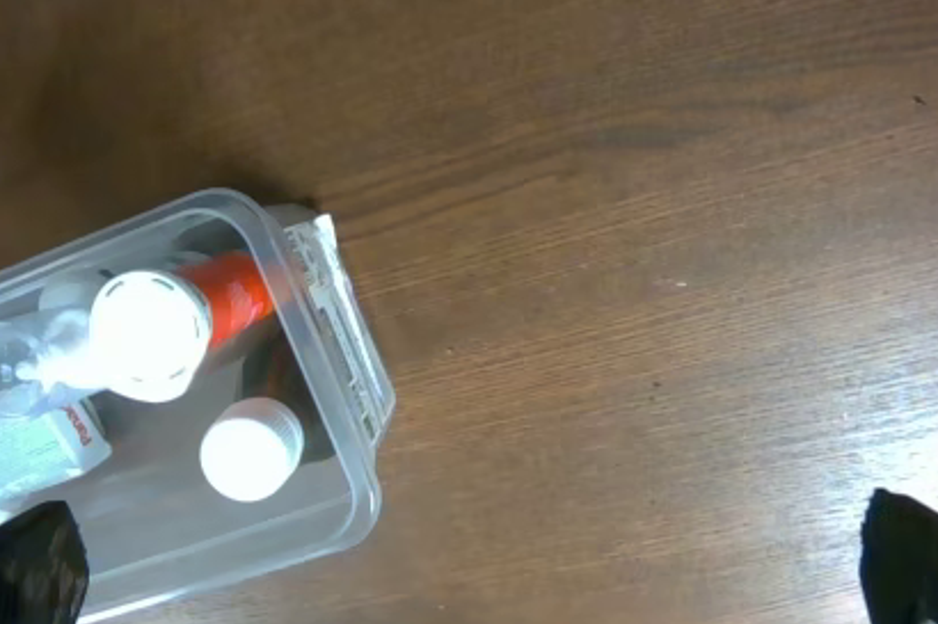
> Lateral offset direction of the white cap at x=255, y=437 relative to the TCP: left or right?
left
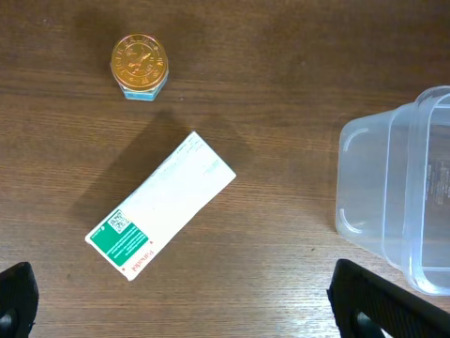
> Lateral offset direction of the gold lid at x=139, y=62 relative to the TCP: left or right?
left
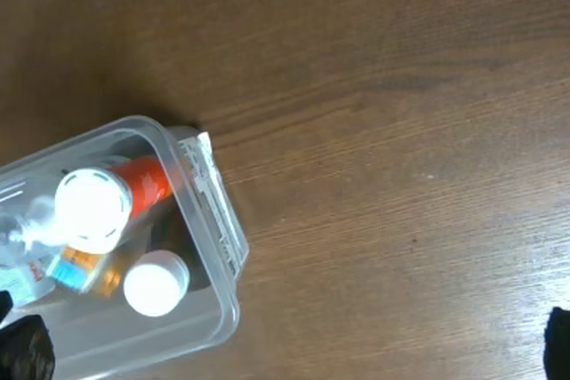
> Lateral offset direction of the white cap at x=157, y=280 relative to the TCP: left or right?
left
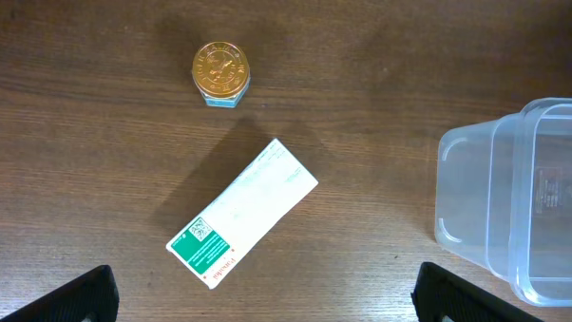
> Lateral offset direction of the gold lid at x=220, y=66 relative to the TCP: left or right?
left
